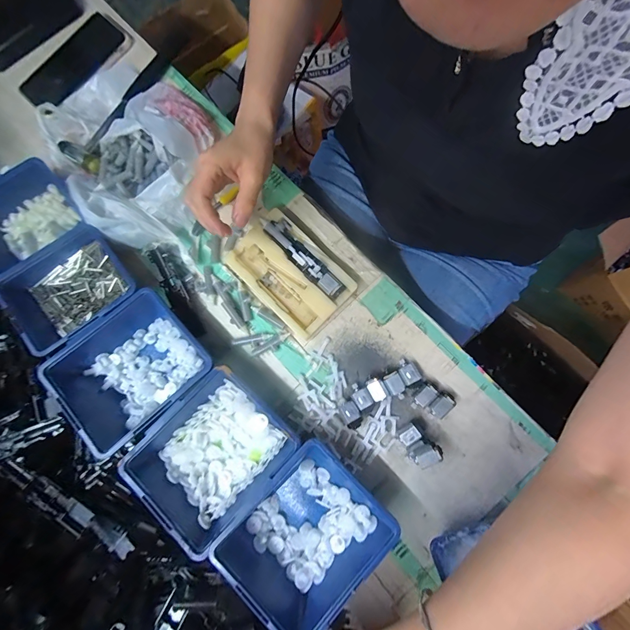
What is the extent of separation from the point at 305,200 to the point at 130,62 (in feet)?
1.15

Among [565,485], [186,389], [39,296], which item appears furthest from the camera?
[39,296]

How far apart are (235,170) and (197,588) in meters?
0.41

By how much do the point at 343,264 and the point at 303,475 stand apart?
0.24 m

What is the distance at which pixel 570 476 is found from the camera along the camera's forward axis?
0.21 m

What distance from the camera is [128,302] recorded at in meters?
0.34

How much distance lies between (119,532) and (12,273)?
0.31 meters

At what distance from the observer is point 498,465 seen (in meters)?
0.33

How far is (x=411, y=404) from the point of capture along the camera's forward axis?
341mm

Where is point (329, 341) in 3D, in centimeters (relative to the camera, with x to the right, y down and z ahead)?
(1.7, 3.1, 36.1)

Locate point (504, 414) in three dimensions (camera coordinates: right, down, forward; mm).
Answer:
(207, 108, 337)

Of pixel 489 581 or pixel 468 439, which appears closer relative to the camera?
pixel 489 581

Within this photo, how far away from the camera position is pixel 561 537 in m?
0.19

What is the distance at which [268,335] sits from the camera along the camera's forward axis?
36.4 cm

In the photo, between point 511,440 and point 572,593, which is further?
point 511,440

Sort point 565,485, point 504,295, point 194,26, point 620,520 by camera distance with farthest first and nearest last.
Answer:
point 194,26, point 504,295, point 565,485, point 620,520

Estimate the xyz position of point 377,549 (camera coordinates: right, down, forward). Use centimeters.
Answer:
(5.9, 22.2, 29.2)

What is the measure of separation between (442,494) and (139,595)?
331 millimetres

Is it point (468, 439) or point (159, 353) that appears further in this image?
point (159, 353)

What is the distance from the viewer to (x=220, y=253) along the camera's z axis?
1.278 feet

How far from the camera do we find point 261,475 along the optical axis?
31.4 cm

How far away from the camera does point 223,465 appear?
0.34 metres

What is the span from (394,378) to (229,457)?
202 millimetres
